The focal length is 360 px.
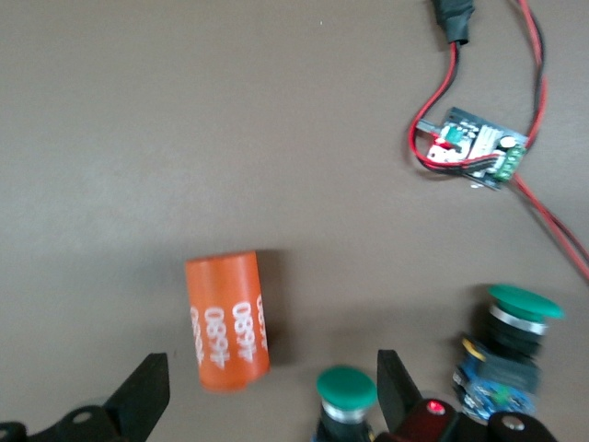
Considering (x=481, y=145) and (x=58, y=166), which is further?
(x=58, y=166)

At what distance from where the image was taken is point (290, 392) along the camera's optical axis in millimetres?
248

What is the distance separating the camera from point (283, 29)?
23.7 centimetres

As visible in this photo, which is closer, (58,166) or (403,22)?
(403,22)

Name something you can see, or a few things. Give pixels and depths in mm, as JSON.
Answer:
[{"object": "counter", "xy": [184, 138], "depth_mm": 249}, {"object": "orange cylinder", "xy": [228, 319], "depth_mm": 212}]

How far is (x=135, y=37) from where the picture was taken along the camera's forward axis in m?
0.251

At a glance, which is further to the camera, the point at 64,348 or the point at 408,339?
the point at 64,348

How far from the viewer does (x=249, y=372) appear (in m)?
0.213

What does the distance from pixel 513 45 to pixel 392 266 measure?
6.14 inches

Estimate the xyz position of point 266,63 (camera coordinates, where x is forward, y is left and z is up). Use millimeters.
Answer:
(239, 21, 108)

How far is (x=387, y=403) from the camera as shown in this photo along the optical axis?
13.1cm

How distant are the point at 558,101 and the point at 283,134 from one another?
17.1cm

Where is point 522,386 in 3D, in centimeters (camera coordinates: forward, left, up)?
(20.1, -12.8, -9.2)

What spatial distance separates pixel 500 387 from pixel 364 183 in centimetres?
14.5

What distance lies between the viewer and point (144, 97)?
9.93 inches

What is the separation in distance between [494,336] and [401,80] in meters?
0.168

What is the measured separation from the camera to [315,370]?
0.245m

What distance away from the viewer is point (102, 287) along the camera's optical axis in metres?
0.263
